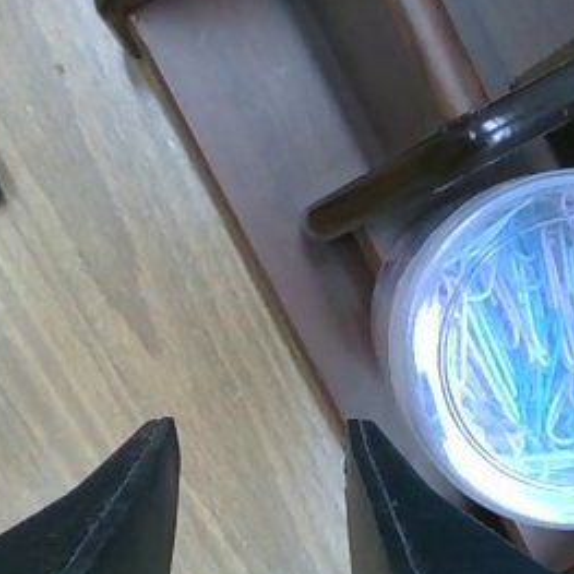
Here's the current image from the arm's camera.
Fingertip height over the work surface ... 12.8 cm.
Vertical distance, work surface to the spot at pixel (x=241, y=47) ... 4.6 cm.
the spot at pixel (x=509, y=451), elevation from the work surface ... 13.0 cm.
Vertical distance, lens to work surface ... 27.5 cm.
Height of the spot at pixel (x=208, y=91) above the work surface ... 4.6 cm.
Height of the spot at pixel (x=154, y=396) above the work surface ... 0.0 cm.
